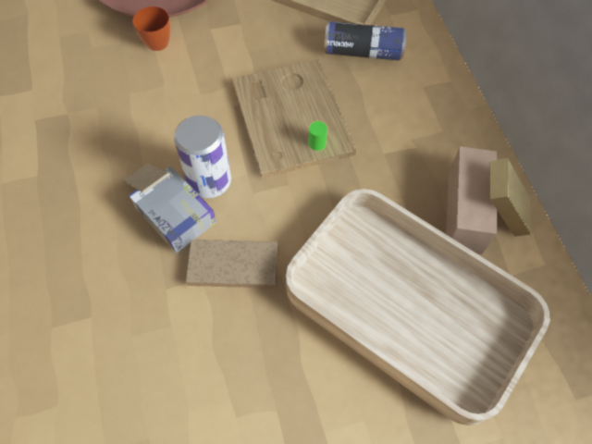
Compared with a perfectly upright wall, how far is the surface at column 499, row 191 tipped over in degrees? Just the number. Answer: 56
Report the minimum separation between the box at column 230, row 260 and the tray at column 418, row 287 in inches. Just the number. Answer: 0.6
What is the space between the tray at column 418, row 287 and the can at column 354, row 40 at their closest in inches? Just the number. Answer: 10.9
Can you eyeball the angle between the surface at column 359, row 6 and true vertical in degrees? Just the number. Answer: 90
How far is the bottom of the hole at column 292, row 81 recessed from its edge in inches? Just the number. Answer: 0.2
